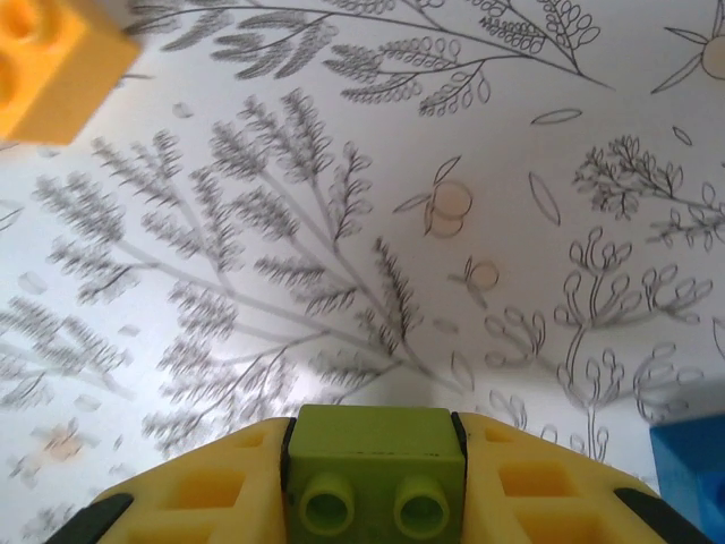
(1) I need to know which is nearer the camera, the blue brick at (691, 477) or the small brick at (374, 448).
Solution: the small brick
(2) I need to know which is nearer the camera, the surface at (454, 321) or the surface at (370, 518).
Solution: the surface at (370, 518)
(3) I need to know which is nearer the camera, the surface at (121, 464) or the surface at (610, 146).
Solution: the surface at (610, 146)
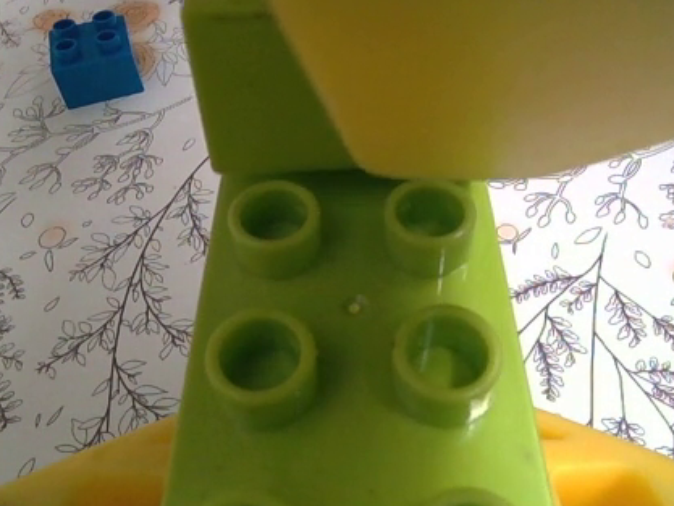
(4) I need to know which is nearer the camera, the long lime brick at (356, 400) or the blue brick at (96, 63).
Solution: the long lime brick
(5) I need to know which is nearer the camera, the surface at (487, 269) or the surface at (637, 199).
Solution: the surface at (487, 269)
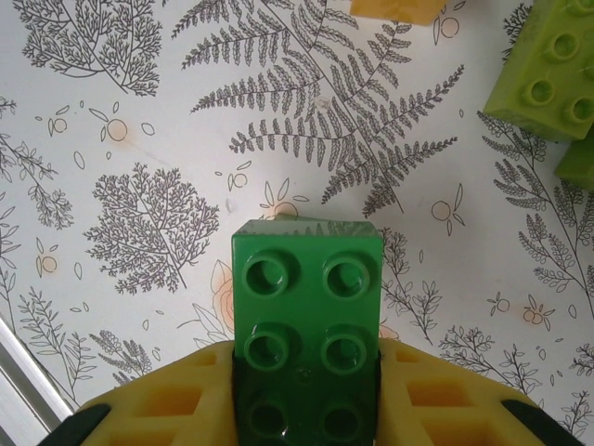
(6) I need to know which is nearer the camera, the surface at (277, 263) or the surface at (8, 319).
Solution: the surface at (277, 263)
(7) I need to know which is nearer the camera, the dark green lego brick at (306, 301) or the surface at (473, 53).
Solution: the dark green lego brick at (306, 301)
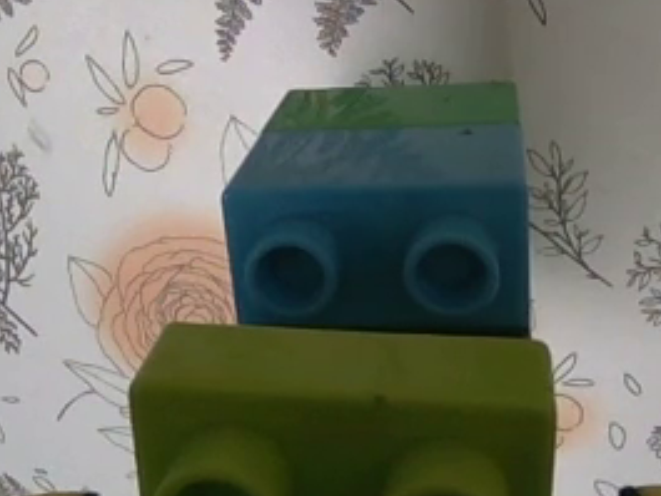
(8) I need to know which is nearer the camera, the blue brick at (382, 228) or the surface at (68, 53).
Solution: the blue brick at (382, 228)
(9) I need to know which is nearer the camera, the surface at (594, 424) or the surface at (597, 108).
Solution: the surface at (597, 108)
